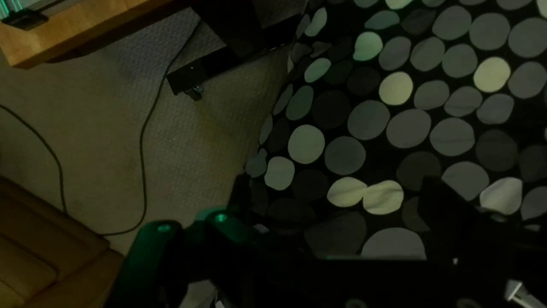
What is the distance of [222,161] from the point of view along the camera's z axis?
1239 mm

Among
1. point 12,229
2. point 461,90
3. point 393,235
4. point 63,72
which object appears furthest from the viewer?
point 63,72

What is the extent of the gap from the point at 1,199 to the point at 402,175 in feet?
4.834

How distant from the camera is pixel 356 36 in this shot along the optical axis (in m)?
0.423

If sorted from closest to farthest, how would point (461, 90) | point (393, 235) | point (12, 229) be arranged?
point (461, 90)
point (393, 235)
point (12, 229)

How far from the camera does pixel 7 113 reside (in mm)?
1298

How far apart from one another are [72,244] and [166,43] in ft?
2.754

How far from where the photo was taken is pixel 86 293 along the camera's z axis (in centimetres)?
104.6

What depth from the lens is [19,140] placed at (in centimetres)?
131.2

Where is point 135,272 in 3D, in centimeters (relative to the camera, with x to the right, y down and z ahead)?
(-3.9, 3.2, 8.7)

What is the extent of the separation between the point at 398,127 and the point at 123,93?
115.0cm

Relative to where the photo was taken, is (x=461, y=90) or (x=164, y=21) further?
(x=164, y=21)

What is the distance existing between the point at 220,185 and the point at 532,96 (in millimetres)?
1042

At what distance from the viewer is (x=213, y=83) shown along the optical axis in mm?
1205

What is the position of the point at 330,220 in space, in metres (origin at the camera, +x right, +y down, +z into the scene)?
(0.076, 0.092, 0.443)

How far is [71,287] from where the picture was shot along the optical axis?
40.66 inches

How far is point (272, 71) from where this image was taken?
117.3cm

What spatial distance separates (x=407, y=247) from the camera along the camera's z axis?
0.422 m

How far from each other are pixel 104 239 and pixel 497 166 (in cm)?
139.0

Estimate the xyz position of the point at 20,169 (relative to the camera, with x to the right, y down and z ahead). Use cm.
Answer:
(-108.3, 5.9, 133.0)

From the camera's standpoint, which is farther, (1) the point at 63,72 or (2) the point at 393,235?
(1) the point at 63,72

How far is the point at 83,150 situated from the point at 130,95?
0.310m

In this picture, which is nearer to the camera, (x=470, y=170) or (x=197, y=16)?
(x=470, y=170)
